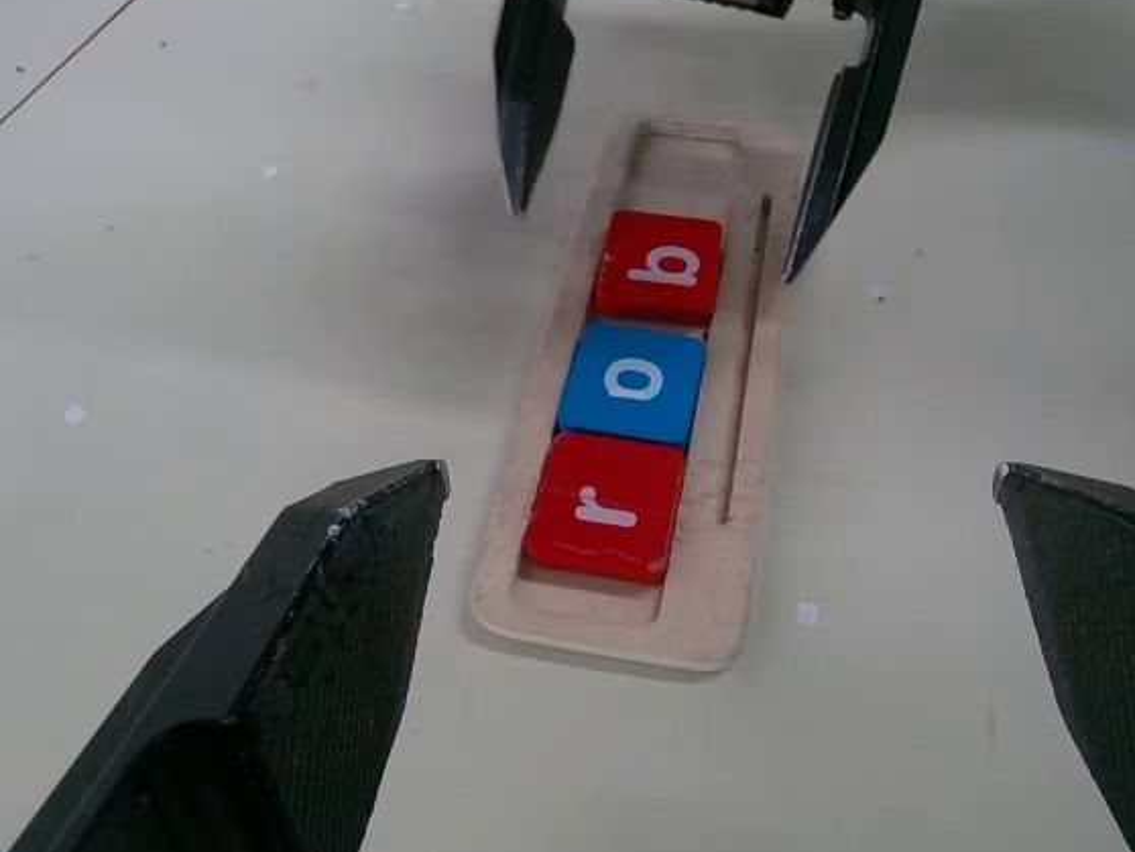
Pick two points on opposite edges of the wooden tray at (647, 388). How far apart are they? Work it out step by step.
Physical size ≈ 5.9 cm
Edges: (532, 369), (772, 409)
Size in the image = sqrt((772 - 532)^2 + (409 - 369)^2) = 243 px
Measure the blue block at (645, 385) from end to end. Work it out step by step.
Physical size ≈ 3.1 cm
Edges: (570, 374), (697, 394)
Size in the image = sqrt((697 - 570)^2 + (394 - 374)^2) = 129 px
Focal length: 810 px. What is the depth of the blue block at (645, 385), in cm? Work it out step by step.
Distance from the camera = focal length * physical size / size in the image = 810 * 3.1 / 129 = 19.5 cm
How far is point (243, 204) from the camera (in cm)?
22.8
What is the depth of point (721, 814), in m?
0.150
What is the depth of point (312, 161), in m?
0.236
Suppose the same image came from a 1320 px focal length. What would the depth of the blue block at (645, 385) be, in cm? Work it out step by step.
Distance from the camera = focal length * physical size / size in the image = 1320 * 3.1 / 129 = 31.7 cm
